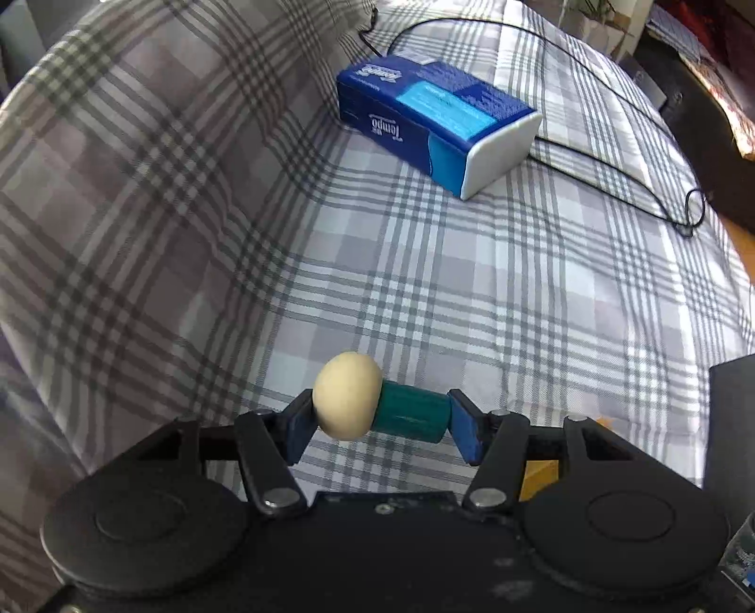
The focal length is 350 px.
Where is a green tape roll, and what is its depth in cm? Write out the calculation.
Pixel: (407, 411)
Endpoints: (378, 404), (448, 422)
Apparent span = sqrt((448 - 378)^2 + (422 - 404)^2) = 72 px
Real span: about 2.8 cm
Depth = focal length * real span / apparent span = 350 * 2.8 / 72 = 13.6 cm
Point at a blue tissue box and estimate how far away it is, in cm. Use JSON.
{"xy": [454, 126], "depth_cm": 21.7}
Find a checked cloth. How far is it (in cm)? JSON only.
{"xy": [200, 237], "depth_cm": 16.7}
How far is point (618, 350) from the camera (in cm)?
20.8
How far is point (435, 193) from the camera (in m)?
0.265
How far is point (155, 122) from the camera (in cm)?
13.0
